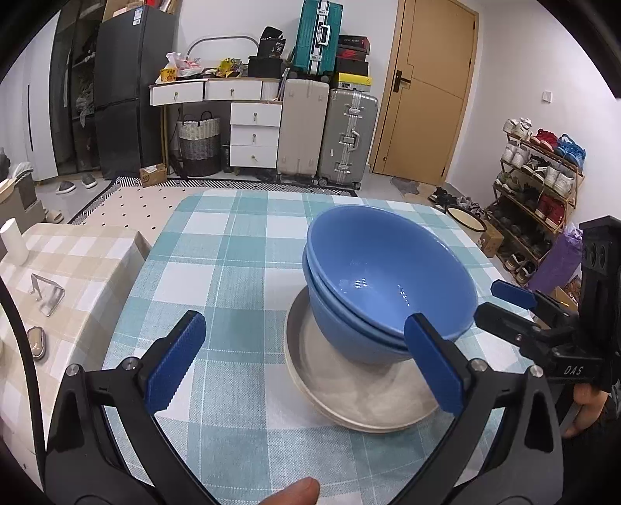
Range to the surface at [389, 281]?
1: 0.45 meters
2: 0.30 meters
2
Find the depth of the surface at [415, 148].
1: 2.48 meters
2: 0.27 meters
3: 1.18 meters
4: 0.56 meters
1
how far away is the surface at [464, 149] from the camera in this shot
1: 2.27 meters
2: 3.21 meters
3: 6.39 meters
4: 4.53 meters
1
